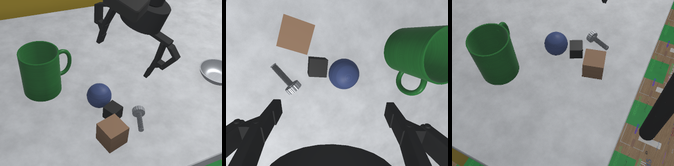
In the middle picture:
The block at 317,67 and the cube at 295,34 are 6.5 centimeters apart.
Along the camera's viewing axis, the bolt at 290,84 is 28.5 centimeters out.
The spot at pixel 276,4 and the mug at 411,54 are 23.4 centimeters apart.
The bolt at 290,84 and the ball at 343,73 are 9.8 centimeters apart.
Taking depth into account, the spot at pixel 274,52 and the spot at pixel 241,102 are 11.0 centimeters apart.
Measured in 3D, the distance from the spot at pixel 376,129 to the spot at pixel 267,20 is 32.8 centimeters.
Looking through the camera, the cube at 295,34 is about 23.7 centimeters away.
